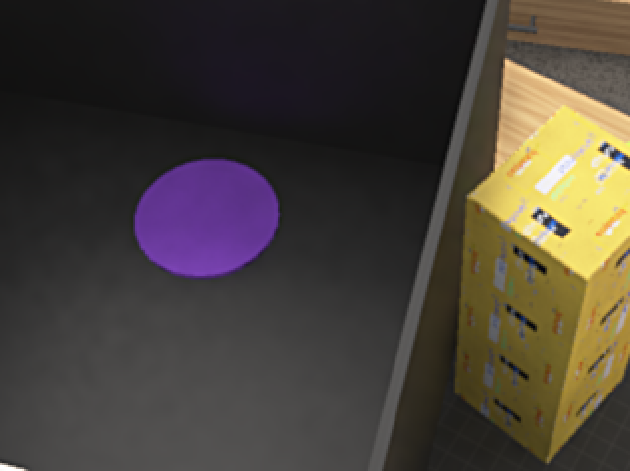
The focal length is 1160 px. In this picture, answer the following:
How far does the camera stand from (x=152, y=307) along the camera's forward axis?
0.754 meters

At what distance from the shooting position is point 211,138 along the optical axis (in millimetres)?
831

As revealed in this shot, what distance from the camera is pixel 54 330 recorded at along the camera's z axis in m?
0.750

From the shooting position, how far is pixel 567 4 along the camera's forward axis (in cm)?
187.8

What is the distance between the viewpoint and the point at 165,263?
76.8 cm

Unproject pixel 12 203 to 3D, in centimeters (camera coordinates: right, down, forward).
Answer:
(-20.4, -2.2, 81.0)

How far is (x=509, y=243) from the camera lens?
21.28 inches

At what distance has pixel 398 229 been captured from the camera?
0.775m

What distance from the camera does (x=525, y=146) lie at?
556 mm

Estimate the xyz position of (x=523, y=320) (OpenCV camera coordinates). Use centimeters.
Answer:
(10.5, 4.3, 58.0)

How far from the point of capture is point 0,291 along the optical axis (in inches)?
30.30

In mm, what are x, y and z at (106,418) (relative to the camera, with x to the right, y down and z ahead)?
(-125, 110, 712)
